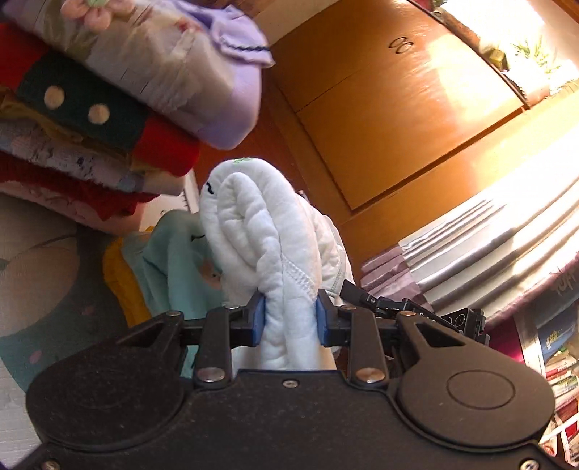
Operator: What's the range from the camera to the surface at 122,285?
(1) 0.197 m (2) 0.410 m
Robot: 1
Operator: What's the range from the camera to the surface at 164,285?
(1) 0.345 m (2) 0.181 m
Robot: 2
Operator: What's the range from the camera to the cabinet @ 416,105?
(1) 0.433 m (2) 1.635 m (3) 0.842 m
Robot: 3
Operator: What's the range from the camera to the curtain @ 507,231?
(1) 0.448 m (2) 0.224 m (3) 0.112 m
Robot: 1
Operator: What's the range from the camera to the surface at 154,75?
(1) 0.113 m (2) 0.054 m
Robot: 1
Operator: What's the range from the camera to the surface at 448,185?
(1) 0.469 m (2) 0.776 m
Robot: 2
